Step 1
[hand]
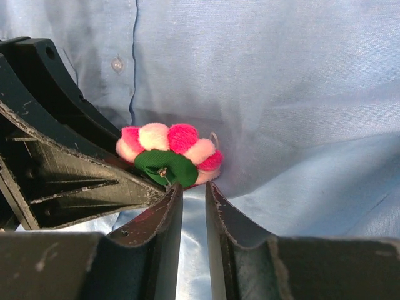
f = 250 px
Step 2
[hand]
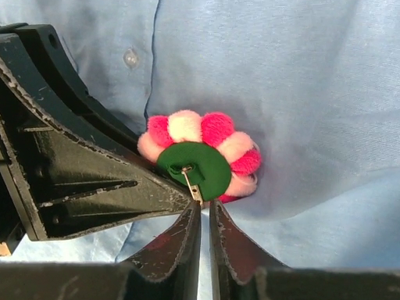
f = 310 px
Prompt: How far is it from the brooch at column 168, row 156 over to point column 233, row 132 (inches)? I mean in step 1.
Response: 1.7 in.

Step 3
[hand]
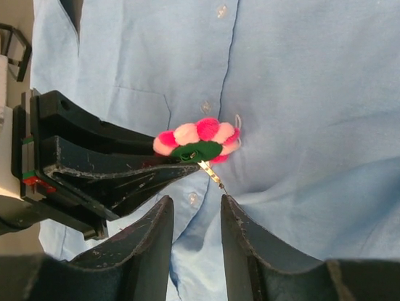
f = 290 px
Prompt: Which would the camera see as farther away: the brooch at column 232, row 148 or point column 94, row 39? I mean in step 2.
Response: Point column 94, row 39.

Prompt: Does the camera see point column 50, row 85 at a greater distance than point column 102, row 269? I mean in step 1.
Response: Yes.

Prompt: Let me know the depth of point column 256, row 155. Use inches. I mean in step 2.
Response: 6.3 in.

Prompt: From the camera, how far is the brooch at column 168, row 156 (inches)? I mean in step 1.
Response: 5.8 in.

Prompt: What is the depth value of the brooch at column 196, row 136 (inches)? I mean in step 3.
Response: 7.9 in.

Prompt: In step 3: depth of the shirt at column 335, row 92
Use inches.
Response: 7.7 in.

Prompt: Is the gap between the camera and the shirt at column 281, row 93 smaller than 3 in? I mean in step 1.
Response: No.

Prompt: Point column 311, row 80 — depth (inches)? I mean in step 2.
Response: 5.7 in.

